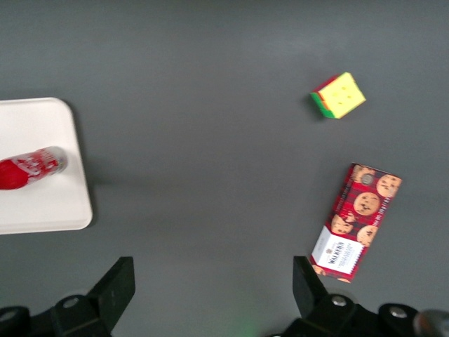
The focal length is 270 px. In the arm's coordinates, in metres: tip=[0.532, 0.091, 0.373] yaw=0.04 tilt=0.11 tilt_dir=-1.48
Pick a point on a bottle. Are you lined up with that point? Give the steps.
Bottle: pixel (22, 170)
Going straight down, the gripper lands at: (222, 149)
Gap right in the picture ≈ -0.317 m
Gap up in the picture ≈ -0.007 m
Picture right, in the arm's axes = (cos(yaw), sin(yaw)) = (cos(0.04), sin(0.04)) = (0.999, 0.040)
Picture up, in the arm's axes = (-sin(yaw), cos(yaw)) = (-0.040, 0.999)
Move = gap right × picture right + gap up × picture up = -0.317 × (0.999, 0.040) + (-0.007) × (-0.040, 0.999) = (-0.316, -0.020) m
New position = tip + move = (0.532, 0.091) + (-0.316, -0.020) = (0.216, 0.071) m
Distance to move = √((-0.316)² + (-0.020)²) = 0.317 m
Lined up (within 0.02 m)? 0.317 ≥ 0.02, so no
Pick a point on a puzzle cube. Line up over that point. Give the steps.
Puzzle cube: pixel (339, 95)
Going straight down, the gripper lands at: (222, 149)
Gap right in the picture ≈ 0.199 m
Gap up in the picture ≈ 0.097 m
Picture right, in the arm's axes = (cos(yaw), sin(yaw)) = (cos(0.04), sin(0.04)) = (0.999, 0.040)
Picture up, in the arm's axes = (-sin(yaw), cos(yaw)) = (-0.040, 0.999)
Move = gap right × picture right + gap up × picture up = 0.199 × (0.999, 0.040) + 0.097 × (-0.040, 0.999) = (0.195, 0.105) m
New position = tip + move = (0.532, 0.091) + (0.195, 0.105) = (0.727, 0.196) m
Distance to move = √(0.195² + 0.105²) = 0.221 m
Lined up already (within 0.02 m)? 0.221 ≥ 0.02, so no
